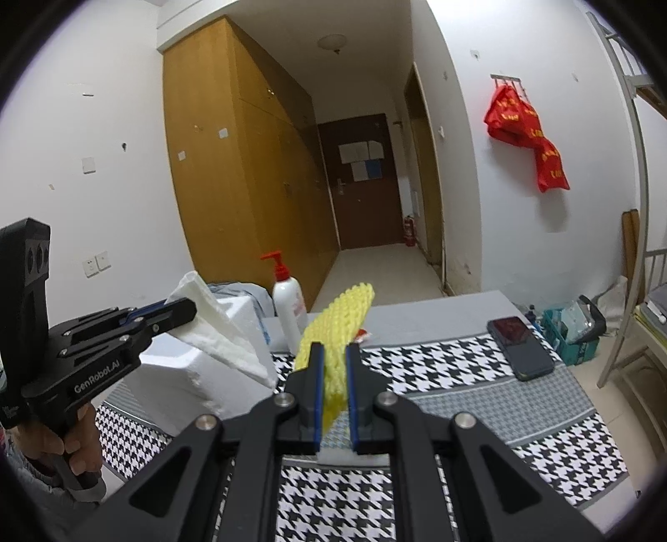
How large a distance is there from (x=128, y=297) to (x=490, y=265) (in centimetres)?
198.7

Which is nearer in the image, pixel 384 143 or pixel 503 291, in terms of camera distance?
pixel 503 291

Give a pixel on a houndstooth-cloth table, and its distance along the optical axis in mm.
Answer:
[437,367], 373 mm

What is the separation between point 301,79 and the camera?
8.239 feet

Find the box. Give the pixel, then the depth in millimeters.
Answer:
(196, 380), 224 millimeters

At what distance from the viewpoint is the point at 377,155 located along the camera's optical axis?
3406 mm

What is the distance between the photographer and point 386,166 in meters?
3.45

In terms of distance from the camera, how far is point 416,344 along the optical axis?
0.44 metres

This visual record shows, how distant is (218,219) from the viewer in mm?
1480

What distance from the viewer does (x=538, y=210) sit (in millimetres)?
1032

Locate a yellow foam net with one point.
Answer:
[333,329]

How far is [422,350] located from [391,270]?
253.9cm

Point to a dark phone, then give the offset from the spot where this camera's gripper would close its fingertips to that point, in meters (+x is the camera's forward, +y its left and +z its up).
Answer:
(520, 346), offset (0.206, -0.312, -0.069)

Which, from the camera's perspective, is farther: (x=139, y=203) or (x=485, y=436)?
(x=139, y=203)

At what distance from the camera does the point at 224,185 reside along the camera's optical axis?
1.38 meters

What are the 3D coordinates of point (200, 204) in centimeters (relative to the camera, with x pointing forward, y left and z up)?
(145.6, 87.4, 51.7)

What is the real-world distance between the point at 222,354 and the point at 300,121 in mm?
3075

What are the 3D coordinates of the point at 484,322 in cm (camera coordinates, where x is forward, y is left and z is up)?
(44.6, -30.1, -7.7)

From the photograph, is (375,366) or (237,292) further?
(237,292)

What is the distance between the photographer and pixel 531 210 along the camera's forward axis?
104.5cm

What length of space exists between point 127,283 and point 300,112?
2681mm
